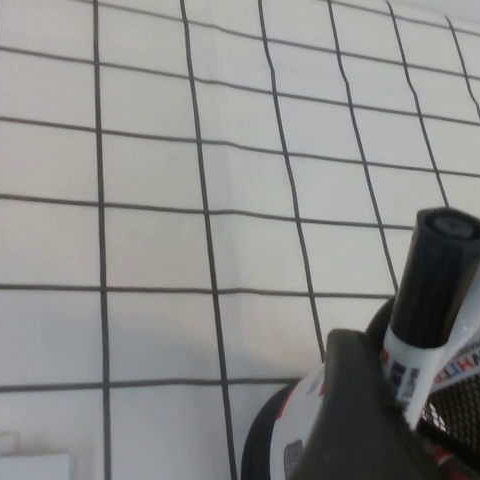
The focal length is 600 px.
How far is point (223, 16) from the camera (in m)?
0.346
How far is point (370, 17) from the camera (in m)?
0.394
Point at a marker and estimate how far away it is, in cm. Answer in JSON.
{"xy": [451, 240], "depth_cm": 12.9}
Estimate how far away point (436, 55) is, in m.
0.399
